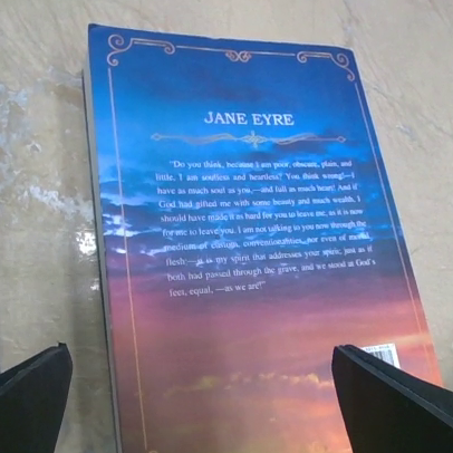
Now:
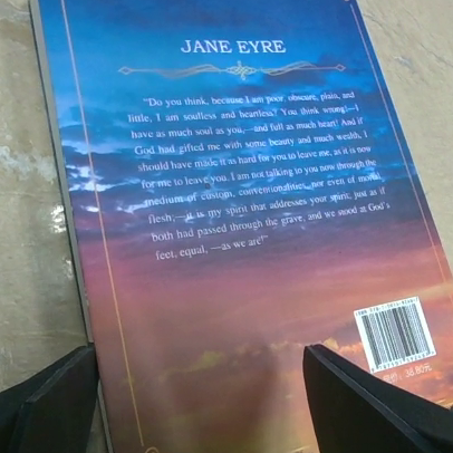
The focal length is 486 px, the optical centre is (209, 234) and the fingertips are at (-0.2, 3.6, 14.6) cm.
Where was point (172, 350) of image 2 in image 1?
[177, 372]
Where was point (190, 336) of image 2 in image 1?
[193, 361]
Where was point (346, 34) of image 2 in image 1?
[348, 109]
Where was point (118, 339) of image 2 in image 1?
[133, 359]
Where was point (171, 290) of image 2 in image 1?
[180, 322]
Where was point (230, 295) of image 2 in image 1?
[229, 330]
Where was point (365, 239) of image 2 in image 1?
[351, 290]
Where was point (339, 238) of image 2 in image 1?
[328, 287]
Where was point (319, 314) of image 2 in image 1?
[305, 351]
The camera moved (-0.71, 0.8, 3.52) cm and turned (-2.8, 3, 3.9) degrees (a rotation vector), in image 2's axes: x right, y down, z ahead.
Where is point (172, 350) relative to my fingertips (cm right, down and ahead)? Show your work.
Match in image 1: (177, 372)
Lens distortion: small
With the camera's turn undone = (177, 372) rotated by (2.8, -3, -3.9) degrees = (161, 350)
Shift in x = 161 − 172 = -11 px
Pixels from centre = 161 − 209 = -48 px
Depth = (focal length × move right − pixels from centre × move ahead) / shift = (486 × (-0.71) − (-48) × 3.52) / (-11) = (-345.06 − (-168.96)) / (-11) = -176.1 / (-11) = 16.0 cm
Right of the camera = (x − centre x) × depth / focal length = (172 − 209) × 16.0 / 486 = -1.2 cm
Down from the camera = (y − centre y) × depth / focal length = (350 − 234) × 16.0 / 486 = 3.8 cm
Offset = (right, down, depth) − fingertips = (-1.2, 3.8, 16.0) − (-0.2, 3.6, 14.6) = (-1.0, 0.2, 1.4) cm
Between the fingers? maybe
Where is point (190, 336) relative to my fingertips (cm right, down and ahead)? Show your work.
Match in image 1: (193, 361)
Lens distortion: small
With the camera's turn undone = (193, 361) rotated by (2.8, -3, -3.9) degrees = (176, 338)
Shift in x = 176 − 190 = -14 px
Pixels from centre = 176 − 209 = -33 px
Depth = (focal length × move right − pixels from centre × move ahead) / shift = (486 × (-0.71) − (-33) × 3.52) / (-14) = (-345.06 − (-116.16)) / (-14) = -228.9 / (-14) = 16.4 cm
Right of the camera = (x − centre x) × depth / focal length = (190 − 209) × 16.4 / 486 = -0.6 cm
Down from the camera = (y − centre y) × depth / focal length = (336 − 234) × 16.4 / 486 = 3.4 cm
Offset = (right, down, depth) − fingertips = (-0.6, 3.4, 16.4) − (-0.2, 3.6, 14.6) = (-0.4, -0.2, 1.8) cm
Between the fingers? maybe
